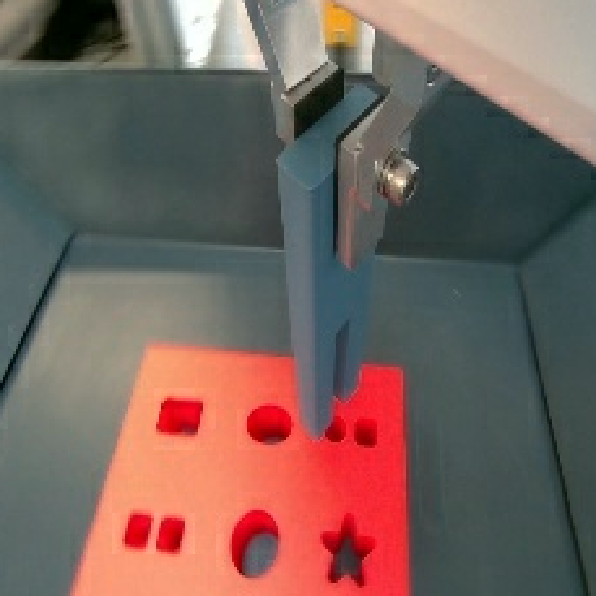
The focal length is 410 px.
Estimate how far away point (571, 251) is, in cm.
40.4
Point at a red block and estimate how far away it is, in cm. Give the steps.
Location: (214, 461)
Edges: (102, 491), (404, 491)
Size in pixels = 404 − 102 = 302 px
True size ≈ 23.0 cm
Distance from the camera = focal length × true size ÷ size in pixels = 410 × 23.0 ÷ 302 = 31.2 cm
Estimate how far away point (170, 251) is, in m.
0.485
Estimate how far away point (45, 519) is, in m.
0.347
